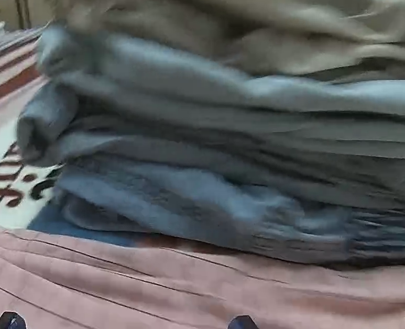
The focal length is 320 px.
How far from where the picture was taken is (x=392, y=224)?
158 mm

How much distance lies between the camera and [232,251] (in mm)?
171

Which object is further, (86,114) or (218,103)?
(86,114)

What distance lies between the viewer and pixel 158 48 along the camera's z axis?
0.487ft

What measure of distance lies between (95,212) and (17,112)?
0.27 meters

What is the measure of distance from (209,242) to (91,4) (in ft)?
0.47

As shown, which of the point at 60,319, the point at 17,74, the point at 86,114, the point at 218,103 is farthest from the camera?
the point at 17,74

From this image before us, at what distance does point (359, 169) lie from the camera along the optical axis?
0.516 feet

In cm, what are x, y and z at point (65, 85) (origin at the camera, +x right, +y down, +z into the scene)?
(-7.5, -4.8, 17.0)

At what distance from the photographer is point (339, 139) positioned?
0.487 feet

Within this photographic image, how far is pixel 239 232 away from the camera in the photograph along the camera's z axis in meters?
0.16

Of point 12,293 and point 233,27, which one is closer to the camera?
point 12,293

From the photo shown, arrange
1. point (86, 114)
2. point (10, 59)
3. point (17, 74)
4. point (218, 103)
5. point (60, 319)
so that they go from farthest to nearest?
point (10, 59)
point (17, 74)
point (86, 114)
point (218, 103)
point (60, 319)

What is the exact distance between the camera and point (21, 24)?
1.83m

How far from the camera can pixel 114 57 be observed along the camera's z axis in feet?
0.52

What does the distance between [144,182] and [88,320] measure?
79mm

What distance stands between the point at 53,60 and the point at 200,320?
0.15m

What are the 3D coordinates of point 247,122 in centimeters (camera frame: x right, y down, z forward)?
(2.2, -2.1, 15.5)

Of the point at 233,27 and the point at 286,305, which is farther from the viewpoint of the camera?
the point at 233,27

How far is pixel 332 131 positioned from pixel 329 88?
20mm

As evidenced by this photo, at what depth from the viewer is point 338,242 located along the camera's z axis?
15.8 centimetres

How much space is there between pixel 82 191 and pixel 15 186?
0.324ft

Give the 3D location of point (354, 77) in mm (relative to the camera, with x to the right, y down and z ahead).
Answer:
(75, -44, 141)
